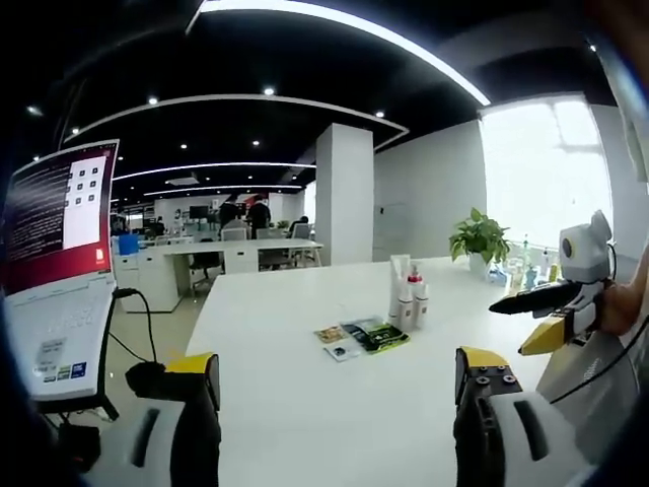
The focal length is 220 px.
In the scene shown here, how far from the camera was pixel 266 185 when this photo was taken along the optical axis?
520.8cm

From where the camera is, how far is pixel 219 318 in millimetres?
522

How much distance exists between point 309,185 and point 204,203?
2.85 meters

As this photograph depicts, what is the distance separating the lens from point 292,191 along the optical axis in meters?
5.05

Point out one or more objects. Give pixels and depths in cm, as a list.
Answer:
- skincare bottles (406, 301): 47.3 cm

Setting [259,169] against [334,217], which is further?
[259,169]

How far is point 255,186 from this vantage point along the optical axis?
5.22m

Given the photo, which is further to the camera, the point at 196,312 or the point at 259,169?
the point at 259,169

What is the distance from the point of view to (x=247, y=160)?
14.411ft

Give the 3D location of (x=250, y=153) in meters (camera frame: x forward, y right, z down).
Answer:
(4.041, -1.811, -2.243)

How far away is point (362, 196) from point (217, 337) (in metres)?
2.90

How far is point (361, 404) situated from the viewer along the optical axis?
0.26 m

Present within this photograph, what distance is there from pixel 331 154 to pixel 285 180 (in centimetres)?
257.3

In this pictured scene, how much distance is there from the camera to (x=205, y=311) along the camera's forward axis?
549 mm

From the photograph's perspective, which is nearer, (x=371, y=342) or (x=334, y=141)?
(x=371, y=342)

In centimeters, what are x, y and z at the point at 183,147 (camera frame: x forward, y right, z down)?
(311.4, -305.5, -220.5)

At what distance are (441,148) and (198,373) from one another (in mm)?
3395

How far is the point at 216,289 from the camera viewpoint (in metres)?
0.77
